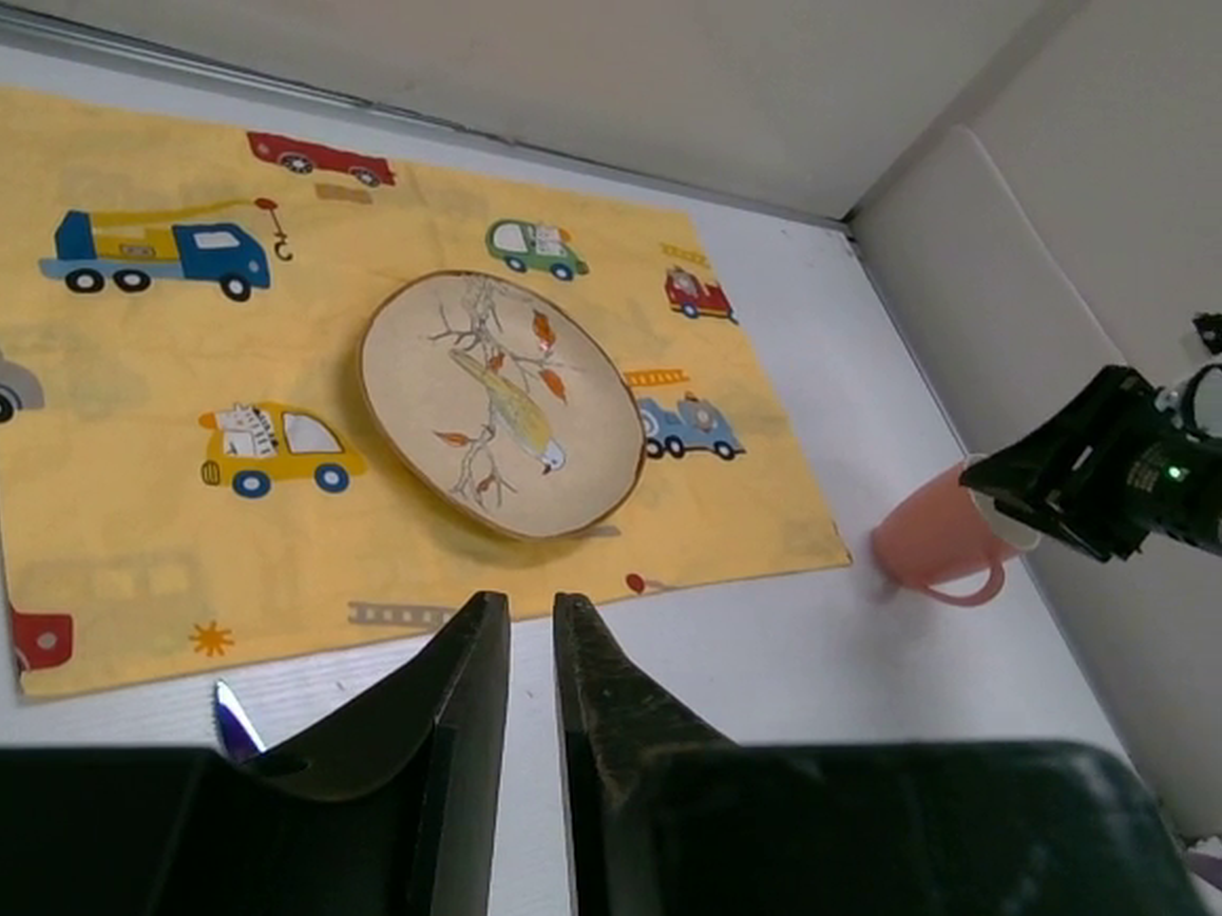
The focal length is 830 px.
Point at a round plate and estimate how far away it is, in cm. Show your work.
Pixel: (494, 393)
Edge pixels: (388, 301), (616, 506)
Apparent size = sqrt((616 - 388)**2 + (506 - 301)**2) = 307 px
True size ~ 19.3 cm
Depth = focal length * true size / apparent size = 830 * 19.3 / 307 = 52.2 cm
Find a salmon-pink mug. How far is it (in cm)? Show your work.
Pixel: (944, 535)
Edge pixels: (917, 489), (993, 598)
Apparent size = sqrt((993 - 917)**2 + (598 - 489)**2) = 133 px
True size ~ 9.8 cm
Depth = focal length * true size / apparent size = 830 * 9.8 / 133 = 61.2 cm
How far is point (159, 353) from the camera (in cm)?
43.7
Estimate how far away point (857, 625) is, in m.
0.625
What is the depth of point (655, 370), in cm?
64.5
